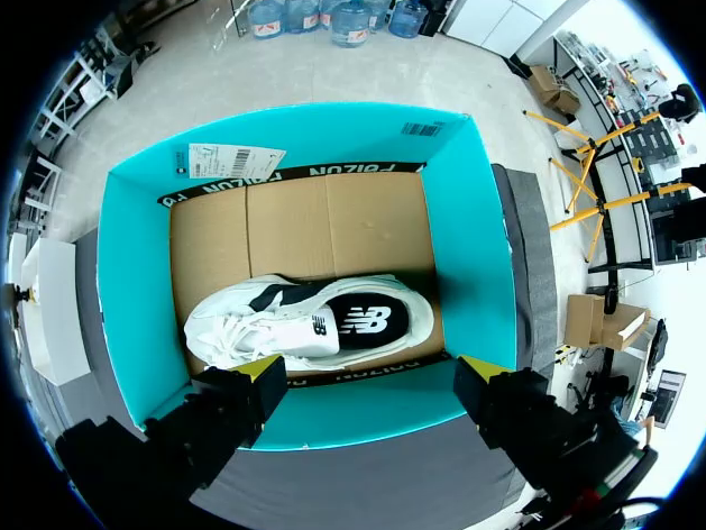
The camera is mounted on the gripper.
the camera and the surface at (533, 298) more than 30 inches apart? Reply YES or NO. NO
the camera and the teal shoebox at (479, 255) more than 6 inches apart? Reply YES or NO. YES
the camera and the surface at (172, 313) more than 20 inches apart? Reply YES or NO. NO
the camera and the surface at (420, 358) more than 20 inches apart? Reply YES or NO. NO
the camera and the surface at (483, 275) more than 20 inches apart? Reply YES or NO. NO
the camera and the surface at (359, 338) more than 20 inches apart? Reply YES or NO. NO
